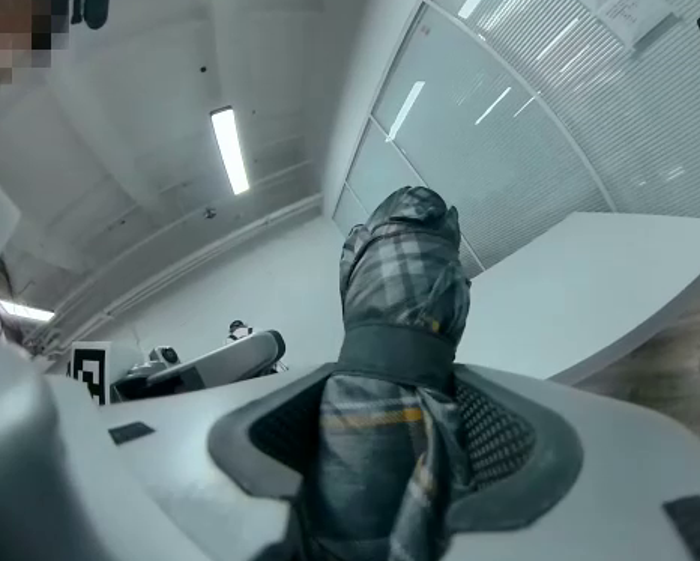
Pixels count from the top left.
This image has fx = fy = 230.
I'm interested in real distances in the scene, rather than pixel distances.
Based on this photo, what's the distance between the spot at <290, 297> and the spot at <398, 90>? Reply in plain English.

Best guess: 2.94 m.

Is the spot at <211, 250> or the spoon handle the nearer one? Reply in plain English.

I can't see the spoon handle here.

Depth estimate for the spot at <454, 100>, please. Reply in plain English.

Maybe 1.06 m.

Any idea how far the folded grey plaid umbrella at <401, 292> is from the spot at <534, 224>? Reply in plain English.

I'd say 1.54 m.

